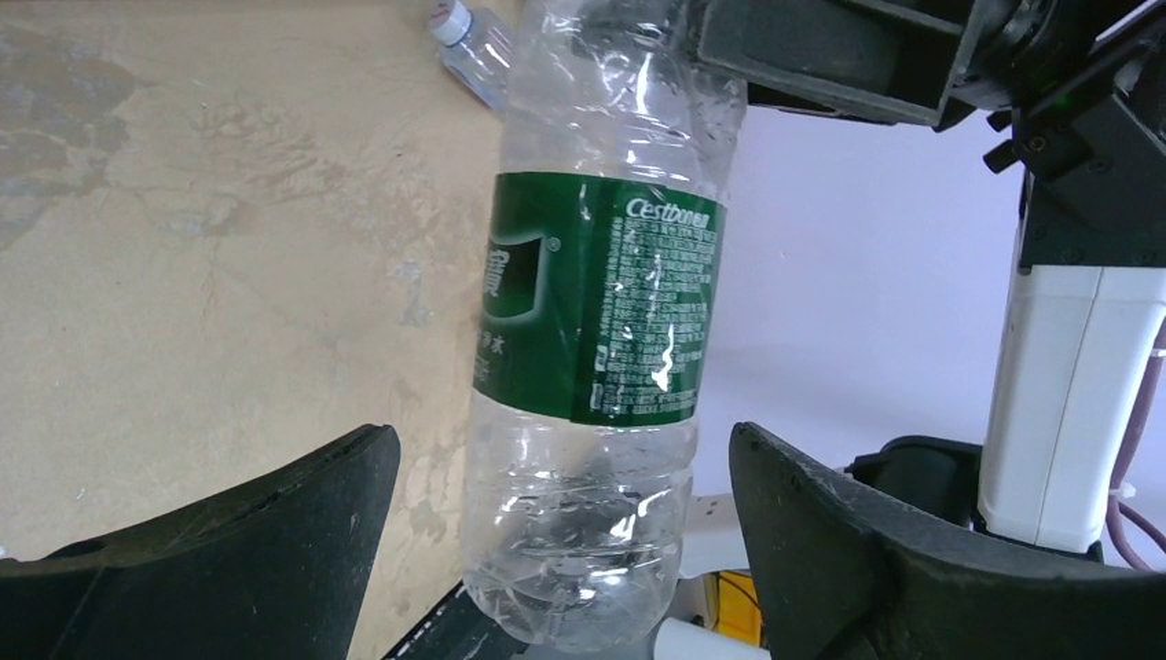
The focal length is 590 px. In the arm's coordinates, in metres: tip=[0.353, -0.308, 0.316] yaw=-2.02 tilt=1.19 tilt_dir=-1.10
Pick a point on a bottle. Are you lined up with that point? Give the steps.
Bottle: at (620, 116)
Spot straight below the gripper: (110, 374)
Offset right in the image ≈ -0.004 m
Offset up in the image ≈ 0.073 m
Image right, in the arm's axes = (cos(yaw), sin(yaw)) = (cos(-2.02), sin(-2.02)) = (-0.434, -0.901)
Image up, in the arm's axes = (-sin(yaw), cos(yaw)) = (0.901, -0.434)
Move = offset right · image right + offset up · image up = -0.004 · (-0.434, -0.901) + 0.073 · (0.901, -0.434) = (0.068, -0.028) m
Target = tip + move = (0.353, -0.308) + (0.068, -0.028) = (0.421, -0.336) m
Length of the move = √(0.068² + (-0.028)²) = 0.074 m
Lined up (within 0.02 m)? 0.074 ≥ 0.02, so no
